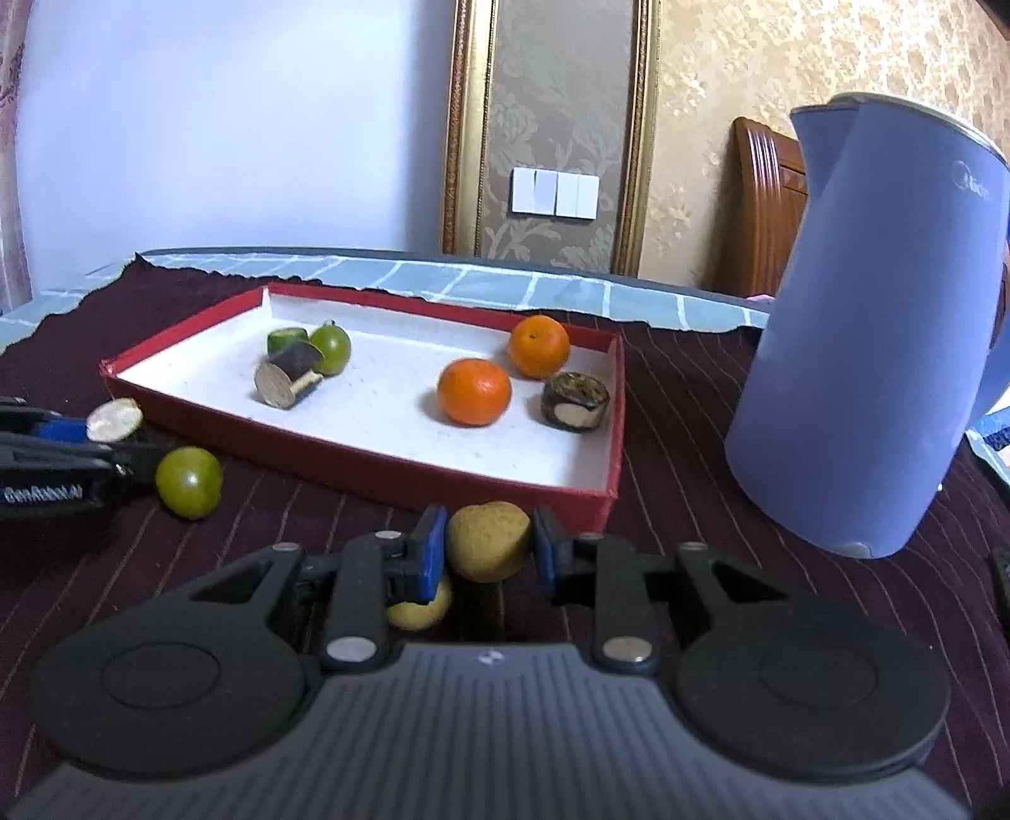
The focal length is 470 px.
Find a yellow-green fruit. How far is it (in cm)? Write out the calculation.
Location: (485, 536)
Edges: (488, 503), (488, 582)
Size in the image = 582 - 503 = 79 px
True size ≈ 2.3 cm
Depth = focal length * true size / size in the image = 470 * 2.3 / 79 = 13.7 cm
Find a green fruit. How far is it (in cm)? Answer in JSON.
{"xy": [190, 477], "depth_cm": 18.0}
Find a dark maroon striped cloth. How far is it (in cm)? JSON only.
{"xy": [671, 477], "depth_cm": 24.2}
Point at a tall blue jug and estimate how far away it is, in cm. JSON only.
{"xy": [875, 366], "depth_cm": 15.9}
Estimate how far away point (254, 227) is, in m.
0.922
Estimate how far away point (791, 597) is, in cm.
6.2
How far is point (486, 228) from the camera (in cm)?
88.6
